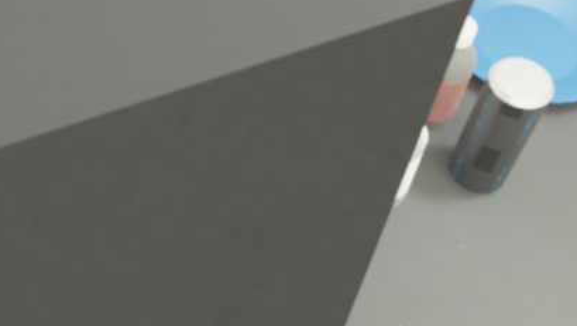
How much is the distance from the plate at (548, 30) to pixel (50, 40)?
81.4 centimetres.

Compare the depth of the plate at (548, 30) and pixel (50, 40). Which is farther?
The plate at (548, 30).

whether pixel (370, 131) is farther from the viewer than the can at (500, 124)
Nope.

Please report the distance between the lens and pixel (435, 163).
84.2 centimetres.

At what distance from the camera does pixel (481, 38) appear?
93.7 centimetres.

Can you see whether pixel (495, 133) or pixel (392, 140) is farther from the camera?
Pixel (495, 133).

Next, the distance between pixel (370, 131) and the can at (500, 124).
48.4 centimetres.

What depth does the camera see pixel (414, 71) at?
26.5 centimetres.

